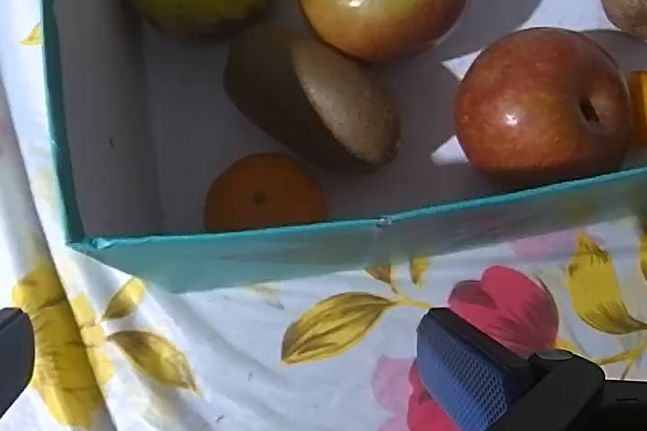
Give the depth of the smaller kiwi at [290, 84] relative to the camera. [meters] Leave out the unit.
0.245
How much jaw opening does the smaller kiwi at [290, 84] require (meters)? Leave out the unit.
0.039
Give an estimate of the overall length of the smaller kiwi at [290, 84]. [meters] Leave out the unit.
0.072
